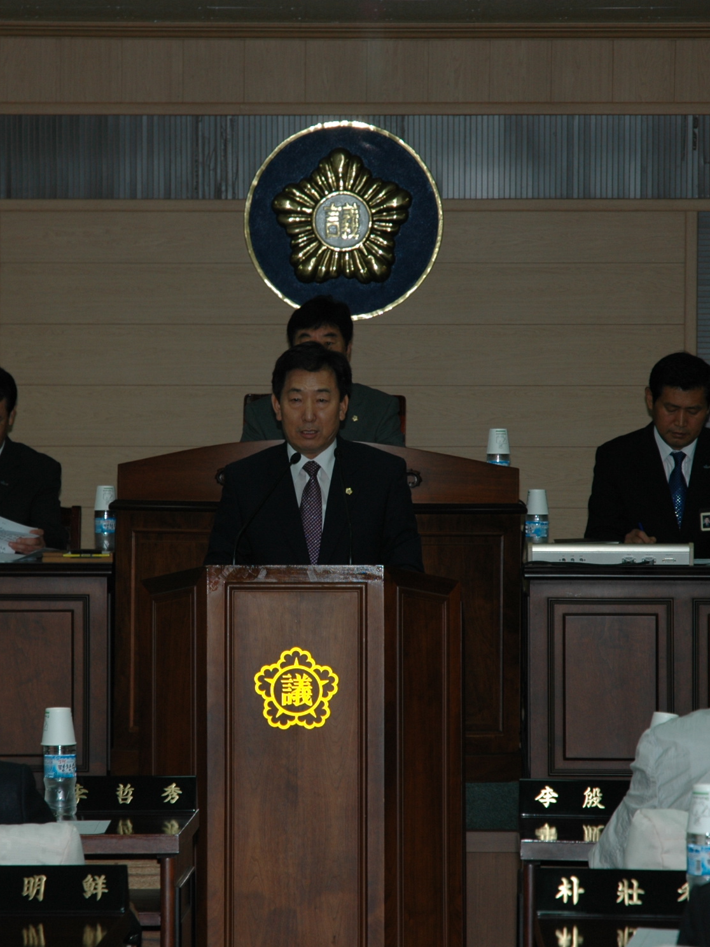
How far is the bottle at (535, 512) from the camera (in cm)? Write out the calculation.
Endpoints: (537, 488), (536, 543)
Real span ~ 16.9 cm
Span in the image = sqrt((537 - 536)**2 + (543 - 488)**2) = 55 px
Focal length ~ 4150 px
Distance = focal length * real span / span in the image = 4150 * 16.9 / 55 = 1275.2 cm
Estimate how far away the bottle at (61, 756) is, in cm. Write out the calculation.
Endpoints: (58, 707), (59, 820)
Real span ~ 22.3 cm
Span in the image = sqrt((59 - 58)**2 + (820 - 707)**2) = 113 px
Distance = focal length * real span / span in the image = 4150 * 22.3 / 113 = 819.0 cm
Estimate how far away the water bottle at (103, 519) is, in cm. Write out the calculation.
Endpoints: (105, 484), (104, 553)
Real span ~ 20.7 cm
Span in the image = sqrt((105 - 104)**2 + (553 - 484)**2) = 69 px
Distance = focal length * real span / span in the image = 4150 * 20.7 / 69 = 1245.0 cm
